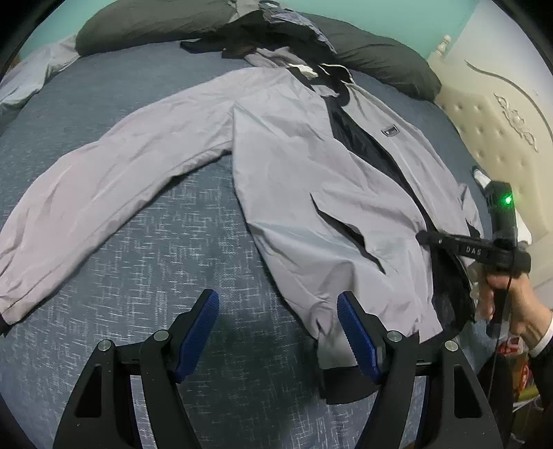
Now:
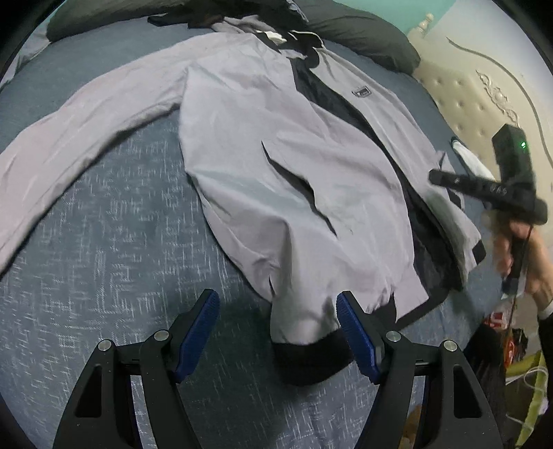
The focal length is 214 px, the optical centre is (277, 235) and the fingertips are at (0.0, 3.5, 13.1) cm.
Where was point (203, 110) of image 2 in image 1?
[255, 160]
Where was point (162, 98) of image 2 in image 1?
[212, 142]
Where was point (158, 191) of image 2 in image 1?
[215, 238]
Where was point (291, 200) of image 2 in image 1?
[341, 247]
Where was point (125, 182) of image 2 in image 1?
[182, 227]
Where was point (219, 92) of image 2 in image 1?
[268, 141]
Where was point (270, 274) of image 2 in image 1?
[318, 314]
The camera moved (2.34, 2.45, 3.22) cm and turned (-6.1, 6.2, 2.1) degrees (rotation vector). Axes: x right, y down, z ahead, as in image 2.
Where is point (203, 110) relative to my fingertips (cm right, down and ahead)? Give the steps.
Same point in image 1: (255, 160)
Lens distortion: too large to triangulate
Depth by eye ~ 18.8 cm
Right of the camera ~ -7.9 cm
Down from the camera ~ -13.3 cm
Offset = (right, down, depth) - fingertips = (-7.9, -13.3, 18.8) - (0.0, 3.5, 13.1) = (-7.9, -16.8, 5.7) cm
Between the fingers? no
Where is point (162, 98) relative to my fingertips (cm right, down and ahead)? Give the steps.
Same point in image 1: (212, 142)
Lens distortion: too large to triangulate
Depth by eye ~ 18.4 cm
Right of the camera ~ -13.4 cm
Down from the camera ~ -16.0 cm
Offset = (right, down, depth) - fingertips = (-13.4, -16.0, 18.4) - (0.0, 3.5, 13.1) = (-13.4, -19.5, 5.3) cm
Between the fingers? no
